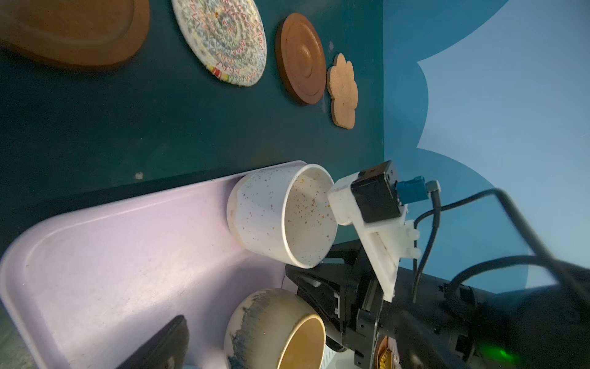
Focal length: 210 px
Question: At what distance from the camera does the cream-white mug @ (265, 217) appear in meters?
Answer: 0.178 metres

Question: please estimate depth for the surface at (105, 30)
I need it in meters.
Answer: 0.140 metres

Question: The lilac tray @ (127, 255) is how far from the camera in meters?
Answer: 0.163 metres

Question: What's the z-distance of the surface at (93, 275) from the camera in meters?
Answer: 0.148 metres

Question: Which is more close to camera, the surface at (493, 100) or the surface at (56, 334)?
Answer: The surface at (56, 334)

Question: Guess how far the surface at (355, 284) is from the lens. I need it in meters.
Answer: 0.171 metres

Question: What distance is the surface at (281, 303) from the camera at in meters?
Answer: 0.213 metres

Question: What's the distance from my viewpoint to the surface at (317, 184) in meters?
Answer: 0.217 metres

